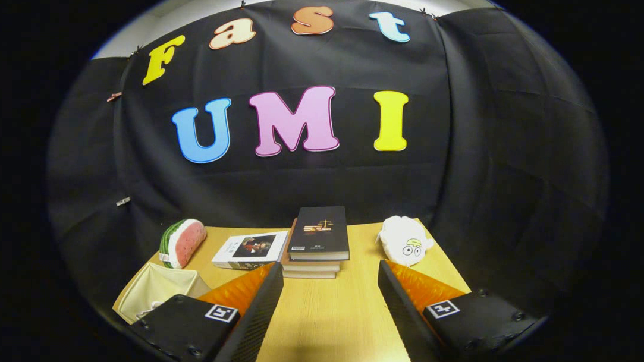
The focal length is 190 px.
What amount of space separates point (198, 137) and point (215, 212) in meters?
0.43

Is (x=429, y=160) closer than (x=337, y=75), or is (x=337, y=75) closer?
(x=337, y=75)

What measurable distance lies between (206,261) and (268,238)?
281 millimetres

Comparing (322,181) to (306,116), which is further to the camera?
(322,181)

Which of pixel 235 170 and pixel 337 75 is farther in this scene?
pixel 235 170

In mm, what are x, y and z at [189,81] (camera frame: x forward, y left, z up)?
(645, 635, 549)

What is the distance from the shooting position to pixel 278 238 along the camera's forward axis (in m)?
0.61

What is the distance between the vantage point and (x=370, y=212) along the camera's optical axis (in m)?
0.93

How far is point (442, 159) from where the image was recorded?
86.8cm

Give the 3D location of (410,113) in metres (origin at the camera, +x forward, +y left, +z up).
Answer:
(0.782, -0.399, 0.362)

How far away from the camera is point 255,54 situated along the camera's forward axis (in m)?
0.65

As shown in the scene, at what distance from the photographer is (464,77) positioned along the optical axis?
2.069 feet

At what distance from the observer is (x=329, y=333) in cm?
30.5

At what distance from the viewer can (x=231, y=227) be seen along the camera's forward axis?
0.82 metres

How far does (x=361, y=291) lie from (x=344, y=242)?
6.54 inches

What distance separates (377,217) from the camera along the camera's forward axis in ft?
3.10

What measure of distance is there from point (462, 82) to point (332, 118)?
0.71 meters

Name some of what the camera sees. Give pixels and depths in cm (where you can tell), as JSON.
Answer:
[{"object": "cream-coloured container", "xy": [151, 290]}, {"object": "white plush toy", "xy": [405, 241], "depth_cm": 48.8}, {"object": "wooden table", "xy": [332, 322], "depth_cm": 33.8}, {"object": "white book", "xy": [250, 249], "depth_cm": 57.3}, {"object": "watermelon-slice plush", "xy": [183, 242], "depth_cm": 55.0}]
